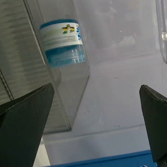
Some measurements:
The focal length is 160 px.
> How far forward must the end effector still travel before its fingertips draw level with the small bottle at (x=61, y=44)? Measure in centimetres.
9.8
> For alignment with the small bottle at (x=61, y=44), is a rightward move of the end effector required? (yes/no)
No
